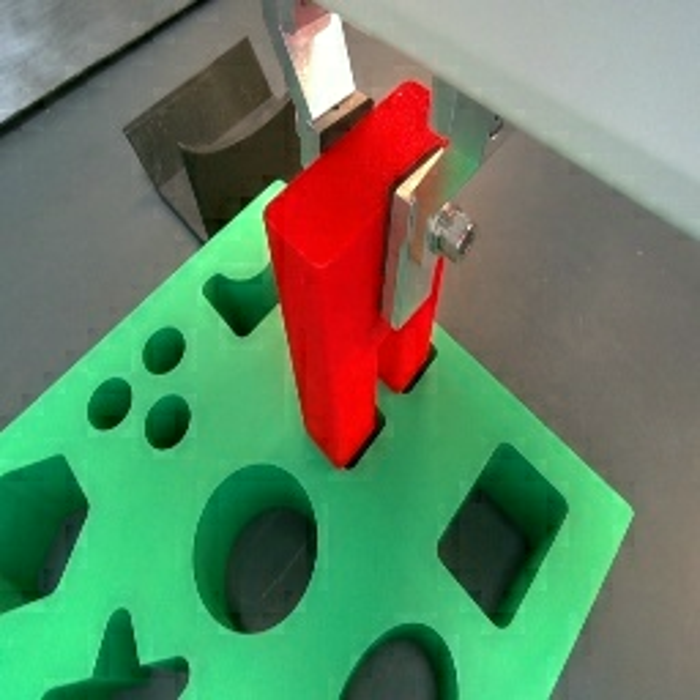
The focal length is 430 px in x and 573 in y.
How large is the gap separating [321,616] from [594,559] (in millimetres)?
112

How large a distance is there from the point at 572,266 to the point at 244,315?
0.22 metres

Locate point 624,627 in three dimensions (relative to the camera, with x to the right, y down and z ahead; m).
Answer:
(0.138, 0.101, 0.207)

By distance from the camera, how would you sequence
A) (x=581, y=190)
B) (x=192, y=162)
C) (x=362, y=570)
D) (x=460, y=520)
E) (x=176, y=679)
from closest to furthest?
(x=362, y=570), (x=176, y=679), (x=460, y=520), (x=192, y=162), (x=581, y=190)

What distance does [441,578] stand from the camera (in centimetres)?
17.3

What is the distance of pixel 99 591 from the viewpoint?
175 millimetres

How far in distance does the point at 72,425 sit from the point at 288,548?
0.12 meters

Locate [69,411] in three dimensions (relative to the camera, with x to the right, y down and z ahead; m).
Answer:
(-0.133, 0.022, 0.208)

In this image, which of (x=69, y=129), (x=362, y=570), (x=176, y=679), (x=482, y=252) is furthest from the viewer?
(x=69, y=129)

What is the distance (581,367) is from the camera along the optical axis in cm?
26.4

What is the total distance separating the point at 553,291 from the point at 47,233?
0.37 m

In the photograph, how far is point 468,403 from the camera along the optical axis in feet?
0.67

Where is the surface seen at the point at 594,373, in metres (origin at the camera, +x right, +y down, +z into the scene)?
(0.156, 0.009, 0.263)

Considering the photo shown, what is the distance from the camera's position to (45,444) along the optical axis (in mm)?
202

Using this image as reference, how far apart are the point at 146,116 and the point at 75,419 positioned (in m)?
0.20

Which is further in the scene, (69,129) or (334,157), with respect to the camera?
(69,129)

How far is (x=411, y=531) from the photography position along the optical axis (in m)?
0.18

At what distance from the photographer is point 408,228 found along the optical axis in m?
0.11

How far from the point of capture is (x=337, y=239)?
11.1cm

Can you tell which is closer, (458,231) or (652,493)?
(458,231)

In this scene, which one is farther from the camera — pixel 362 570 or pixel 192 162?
pixel 192 162

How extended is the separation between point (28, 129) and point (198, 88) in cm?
16.8

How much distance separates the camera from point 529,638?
0.534 feet
